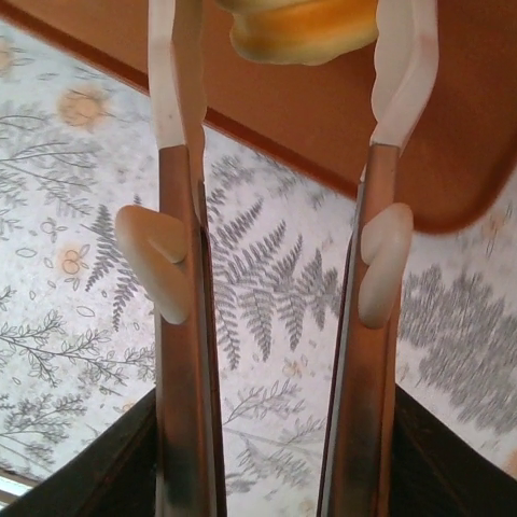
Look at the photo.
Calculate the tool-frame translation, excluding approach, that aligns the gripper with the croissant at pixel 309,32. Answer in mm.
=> In the end effector's frame, pointing the fingers straight at the croissant at pixel 309,32 calls for a shift of 12 millimeters to the right and 77 millimeters up.
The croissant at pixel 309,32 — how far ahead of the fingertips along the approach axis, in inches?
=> Something like 3.1 inches.
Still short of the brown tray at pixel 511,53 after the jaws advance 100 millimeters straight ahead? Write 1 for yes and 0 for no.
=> 1
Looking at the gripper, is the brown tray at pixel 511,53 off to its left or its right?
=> Right, no doubt.
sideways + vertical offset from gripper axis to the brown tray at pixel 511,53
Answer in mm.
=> The alignment correction needed for the brown tray at pixel 511,53 in gripper coordinates is 126 millimeters to the right and 71 millimeters up.
